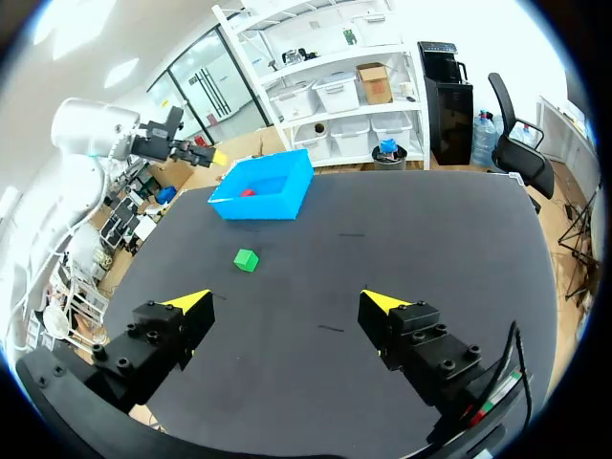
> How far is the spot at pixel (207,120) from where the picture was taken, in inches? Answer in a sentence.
Measured from the camera, the spot at pixel (207,120) is 139.9 inches away.
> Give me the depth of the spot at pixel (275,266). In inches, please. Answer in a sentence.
The range from the camera to the spot at pixel (275,266) is 14.0 inches.
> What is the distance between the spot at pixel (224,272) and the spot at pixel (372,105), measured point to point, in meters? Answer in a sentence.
The segment joining the spot at pixel (224,272) and the spot at pixel (372,105) has a length of 1.296 meters.
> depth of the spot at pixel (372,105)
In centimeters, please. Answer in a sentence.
The z-distance from the camera to the spot at pixel (372,105) is 109.4 centimeters.
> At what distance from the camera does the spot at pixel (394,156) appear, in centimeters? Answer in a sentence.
The spot at pixel (394,156) lies at roughly 122.6 centimeters from the camera.
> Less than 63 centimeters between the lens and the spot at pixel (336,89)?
no
